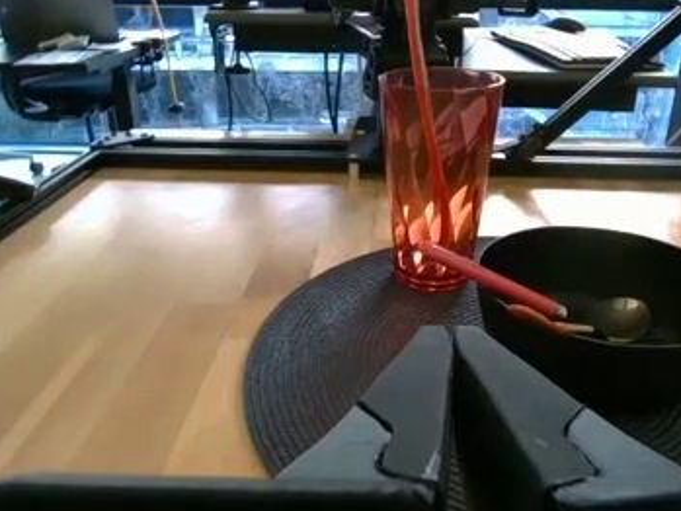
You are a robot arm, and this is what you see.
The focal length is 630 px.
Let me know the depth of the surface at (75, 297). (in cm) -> 47.7 cm
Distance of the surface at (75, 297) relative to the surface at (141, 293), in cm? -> 4.7 cm
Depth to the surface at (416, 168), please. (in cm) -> 45.0 cm
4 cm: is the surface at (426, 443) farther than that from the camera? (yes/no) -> yes
